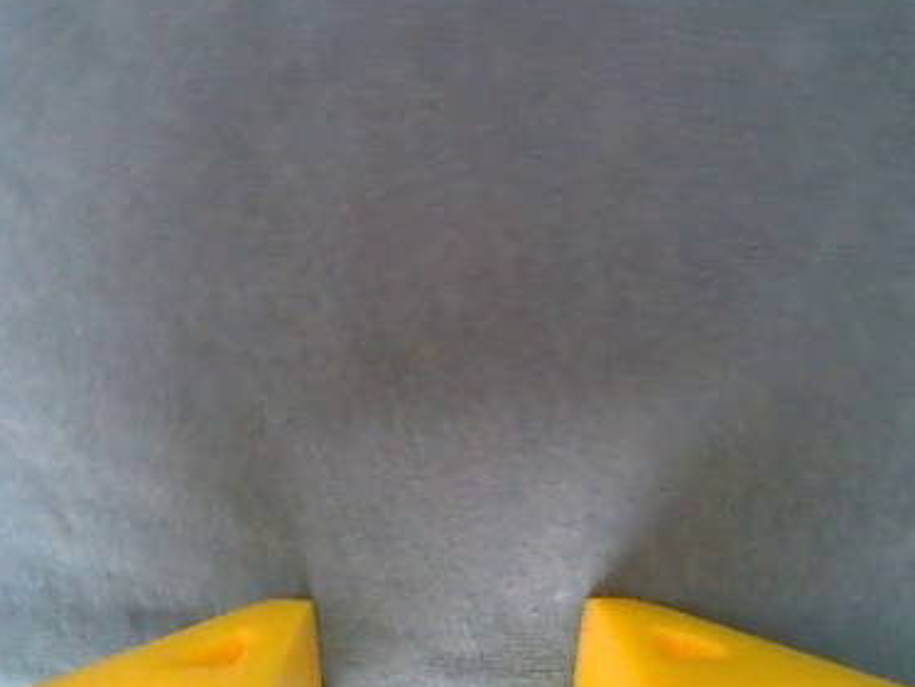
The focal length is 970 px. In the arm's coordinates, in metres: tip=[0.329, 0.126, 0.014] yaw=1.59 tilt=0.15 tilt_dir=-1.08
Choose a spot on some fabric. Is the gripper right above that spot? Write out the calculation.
Fabric: pixel (447, 165)
Where the gripper would land: (454, 609)
Error right in the picture ≈ -0.001 m
Error up in the picture ≈ 0.049 m
Picture right, in the arm's axes = (cos(yaw), sin(yaw)) = (cos(1.59), sin(1.59)) = (-0.019, 1.000)
Picture up, in the arm's axes = (-sin(yaw), cos(yaw)) = (-1.000, -0.019)
Move = error right · picture right + error up · picture up = -0.001 · (-0.019, 1.000) + 0.049 · (-1.000, -0.019) = (-0.049, -0.002) m
Target = tip + move = (0.329, 0.126) + (-0.049, -0.002) = (0.280, 0.124) m
Length of the move = √((-0.049)² + (-0.002)²) = 0.049 m
Lined up (within 0.02 m)? 0.049 ≥ 0.02, so no
